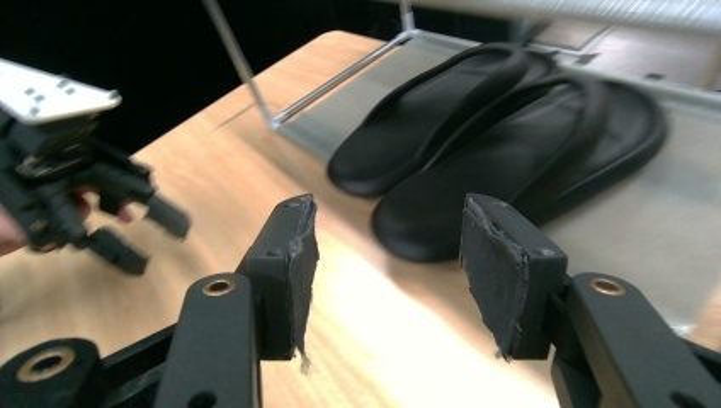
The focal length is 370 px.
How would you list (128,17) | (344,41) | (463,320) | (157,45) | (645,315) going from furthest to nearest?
(157,45) → (128,17) → (344,41) → (463,320) → (645,315)

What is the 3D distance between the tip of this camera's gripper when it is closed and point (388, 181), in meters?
0.205

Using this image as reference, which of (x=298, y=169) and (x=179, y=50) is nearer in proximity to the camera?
(x=298, y=169)

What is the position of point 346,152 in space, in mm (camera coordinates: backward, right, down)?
(-359, -13, -50)

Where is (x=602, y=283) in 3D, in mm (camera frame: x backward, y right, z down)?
(-69, 46, 15)

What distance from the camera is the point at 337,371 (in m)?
0.258

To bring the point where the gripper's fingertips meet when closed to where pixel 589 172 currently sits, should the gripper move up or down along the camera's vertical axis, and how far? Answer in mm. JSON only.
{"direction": "up", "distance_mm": 31}

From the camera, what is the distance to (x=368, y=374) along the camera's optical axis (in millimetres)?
252

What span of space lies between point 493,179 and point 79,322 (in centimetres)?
39.9

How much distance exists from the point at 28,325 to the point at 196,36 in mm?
964

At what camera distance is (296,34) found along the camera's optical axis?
4.437ft

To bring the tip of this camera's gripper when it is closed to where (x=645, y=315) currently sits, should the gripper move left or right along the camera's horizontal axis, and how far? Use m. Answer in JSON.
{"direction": "right", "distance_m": 0.038}

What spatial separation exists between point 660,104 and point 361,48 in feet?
1.291

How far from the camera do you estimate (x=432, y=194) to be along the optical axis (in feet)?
0.961

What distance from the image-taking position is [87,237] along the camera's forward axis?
252mm

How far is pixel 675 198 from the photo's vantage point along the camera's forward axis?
0.276m

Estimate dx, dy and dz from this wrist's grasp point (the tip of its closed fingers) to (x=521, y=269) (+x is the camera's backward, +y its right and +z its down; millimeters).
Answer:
(41, 23, 6)

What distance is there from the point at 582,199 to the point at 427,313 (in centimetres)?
14.9

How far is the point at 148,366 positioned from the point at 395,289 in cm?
23.7

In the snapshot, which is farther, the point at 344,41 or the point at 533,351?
the point at 344,41

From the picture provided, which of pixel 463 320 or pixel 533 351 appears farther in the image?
pixel 463 320

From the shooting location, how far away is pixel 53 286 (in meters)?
0.391

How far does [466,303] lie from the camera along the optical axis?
26.7cm

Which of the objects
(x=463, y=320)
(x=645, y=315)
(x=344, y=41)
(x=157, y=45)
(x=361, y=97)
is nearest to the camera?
(x=645, y=315)

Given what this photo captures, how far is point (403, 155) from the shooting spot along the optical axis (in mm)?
333

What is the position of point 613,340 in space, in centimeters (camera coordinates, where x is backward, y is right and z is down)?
(-5.5, 3.8, 2.1)

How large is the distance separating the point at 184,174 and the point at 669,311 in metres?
0.489
